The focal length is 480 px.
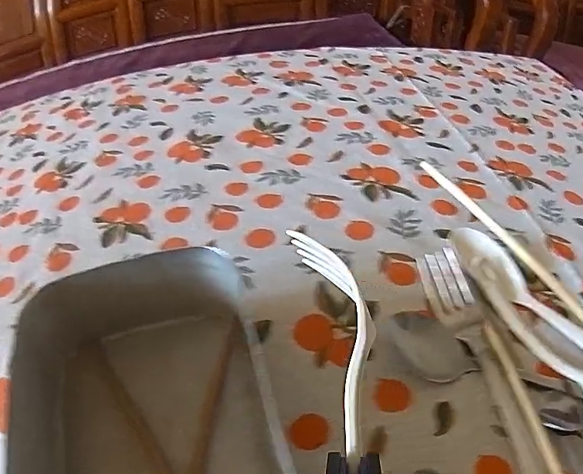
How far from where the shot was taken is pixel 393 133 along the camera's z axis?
0.461 m

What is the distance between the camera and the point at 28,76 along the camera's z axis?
1.108m

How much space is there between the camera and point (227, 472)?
0.678 ft

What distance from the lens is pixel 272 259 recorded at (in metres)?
0.322

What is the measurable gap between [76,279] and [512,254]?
291mm

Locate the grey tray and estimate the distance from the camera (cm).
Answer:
(46, 319), 23.9 cm

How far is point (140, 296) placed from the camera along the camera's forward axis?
0.261 m

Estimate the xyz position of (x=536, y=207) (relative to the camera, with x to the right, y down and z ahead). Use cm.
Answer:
(20.6, -3.4, 37.1)

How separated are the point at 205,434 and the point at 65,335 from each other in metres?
0.104

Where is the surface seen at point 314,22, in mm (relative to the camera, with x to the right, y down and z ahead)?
(44, -578, 1180)

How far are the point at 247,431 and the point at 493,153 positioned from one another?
35.9cm

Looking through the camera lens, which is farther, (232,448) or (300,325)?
(300,325)

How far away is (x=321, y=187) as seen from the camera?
387 millimetres

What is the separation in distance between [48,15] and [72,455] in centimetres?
128.0

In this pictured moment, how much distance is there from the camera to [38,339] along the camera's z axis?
0.759 feet

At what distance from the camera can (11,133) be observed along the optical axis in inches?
21.36

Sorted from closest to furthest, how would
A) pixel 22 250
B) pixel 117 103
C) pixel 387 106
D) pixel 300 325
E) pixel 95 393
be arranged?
1. pixel 95 393
2. pixel 300 325
3. pixel 22 250
4. pixel 387 106
5. pixel 117 103

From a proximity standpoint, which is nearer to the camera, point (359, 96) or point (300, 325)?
point (300, 325)
